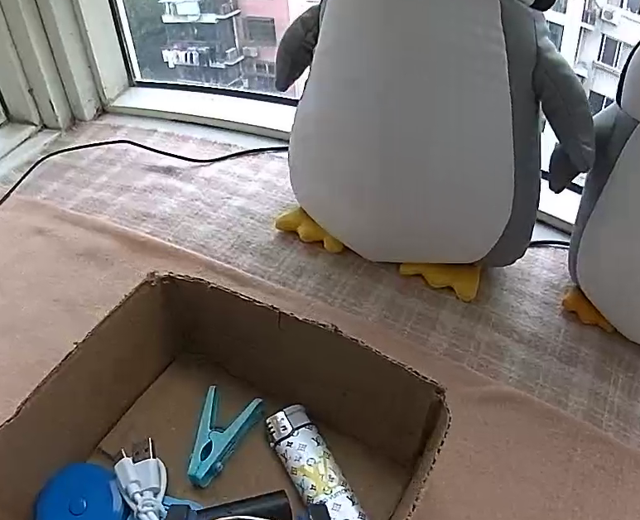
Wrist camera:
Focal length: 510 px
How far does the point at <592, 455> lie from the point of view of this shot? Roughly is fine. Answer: Around 23cm
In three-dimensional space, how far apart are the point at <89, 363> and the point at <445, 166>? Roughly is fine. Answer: Around 22cm
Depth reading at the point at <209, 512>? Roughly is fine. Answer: Around 20cm
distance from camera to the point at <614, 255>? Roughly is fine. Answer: Around 26cm
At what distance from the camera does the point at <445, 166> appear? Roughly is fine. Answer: Around 28cm
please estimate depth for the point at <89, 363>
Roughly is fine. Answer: Around 22cm
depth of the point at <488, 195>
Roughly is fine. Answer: Around 28cm
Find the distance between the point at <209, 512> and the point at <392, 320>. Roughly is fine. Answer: Around 16cm
